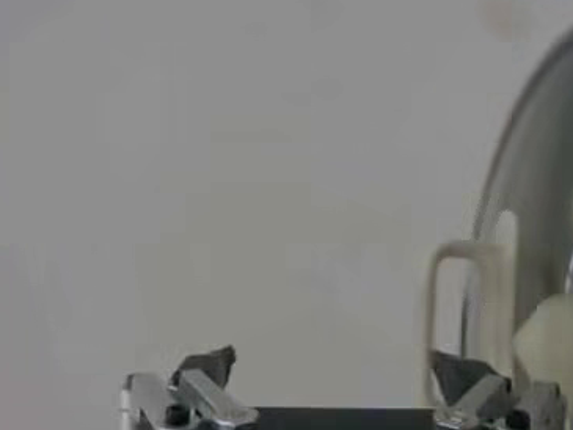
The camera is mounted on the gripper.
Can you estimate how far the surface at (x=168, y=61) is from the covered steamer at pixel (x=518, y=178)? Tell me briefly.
About 0.449 meters apart.
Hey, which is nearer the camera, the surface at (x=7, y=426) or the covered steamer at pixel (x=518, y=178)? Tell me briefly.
The nearer one is the covered steamer at pixel (x=518, y=178).
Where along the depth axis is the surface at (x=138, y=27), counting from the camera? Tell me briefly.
The surface at (x=138, y=27) sits about 0.639 meters away.
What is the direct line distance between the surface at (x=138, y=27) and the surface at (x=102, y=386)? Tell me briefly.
Close to 0.424 meters.
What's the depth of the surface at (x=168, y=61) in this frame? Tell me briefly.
Roughly 0.633 meters.
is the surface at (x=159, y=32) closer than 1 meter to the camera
yes
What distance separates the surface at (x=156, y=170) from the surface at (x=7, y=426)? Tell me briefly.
Estimated: 0.332 meters.
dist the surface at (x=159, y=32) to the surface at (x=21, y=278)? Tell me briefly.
I get 0.332 meters.
